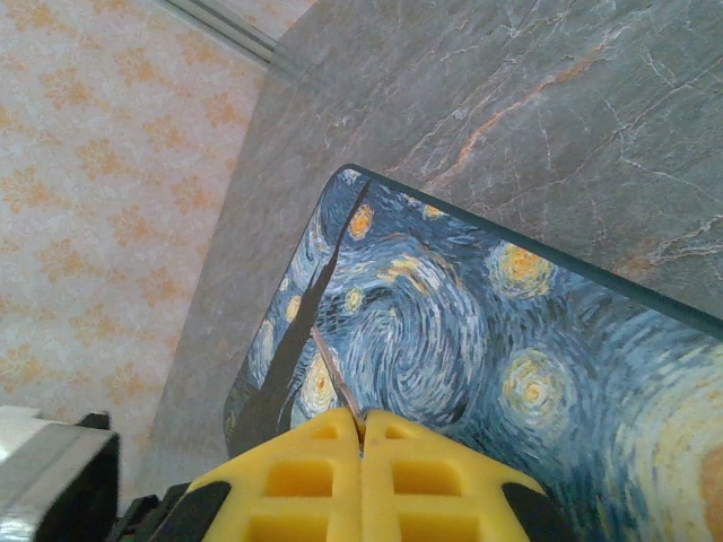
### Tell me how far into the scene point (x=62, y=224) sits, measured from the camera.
56.9cm or so.

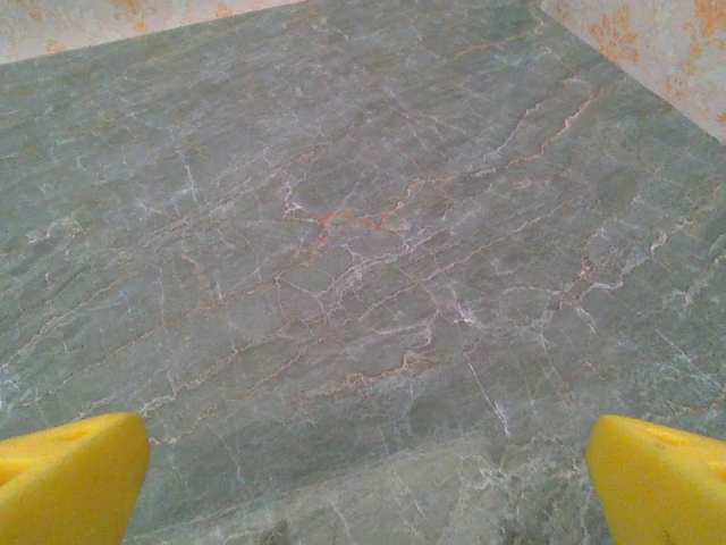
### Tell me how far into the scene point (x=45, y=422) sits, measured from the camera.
16.3cm or so.

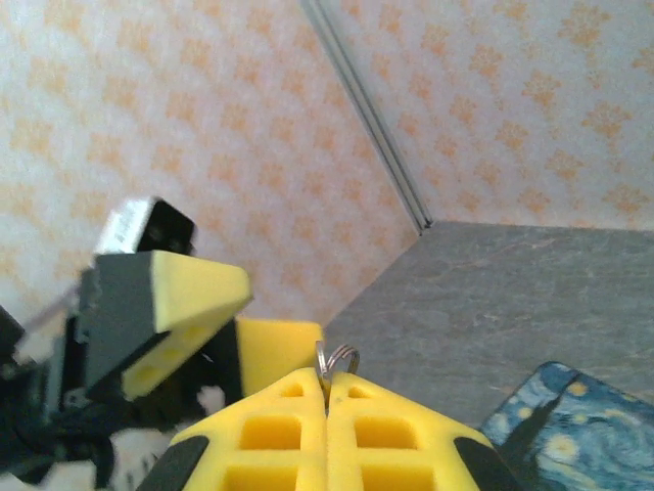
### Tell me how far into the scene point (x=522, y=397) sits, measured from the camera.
35.1cm or so.

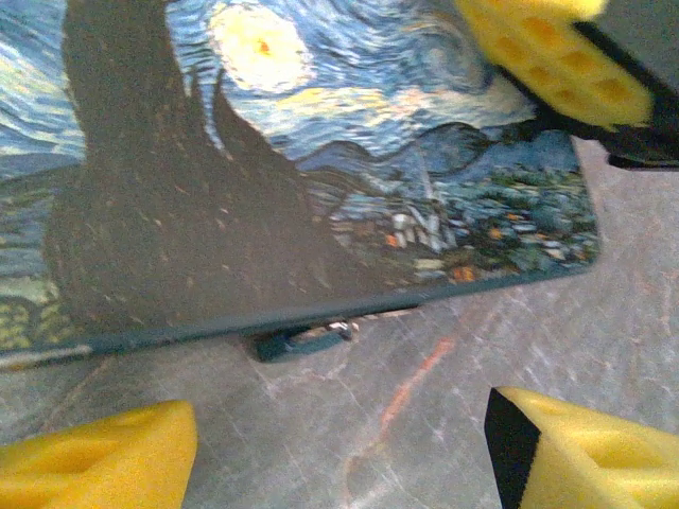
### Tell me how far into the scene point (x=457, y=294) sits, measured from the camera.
10.2cm or so.

